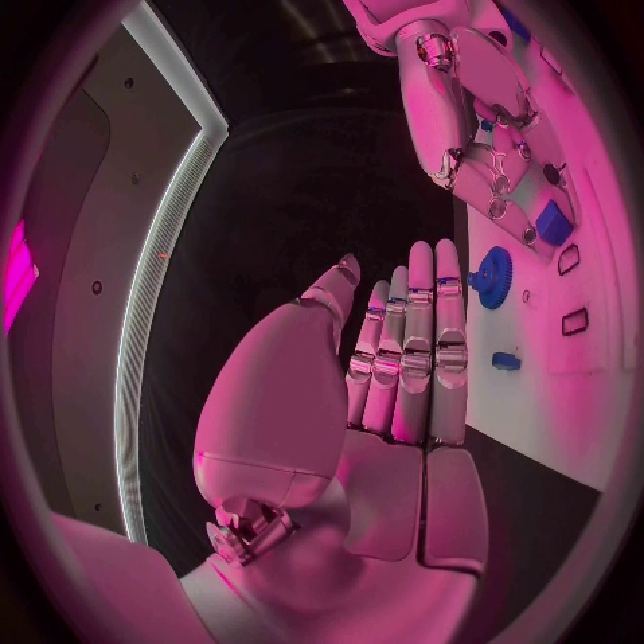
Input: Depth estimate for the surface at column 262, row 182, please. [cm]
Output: ~81.4 cm
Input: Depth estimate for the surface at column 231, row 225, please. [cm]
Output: ~82.3 cm
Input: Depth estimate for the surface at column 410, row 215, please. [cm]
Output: ~66.4 cm
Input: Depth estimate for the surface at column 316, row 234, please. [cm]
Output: ~74.3 cm
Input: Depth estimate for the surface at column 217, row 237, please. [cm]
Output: ~83.4 cm
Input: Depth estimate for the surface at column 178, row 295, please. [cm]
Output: ~85.3 cm
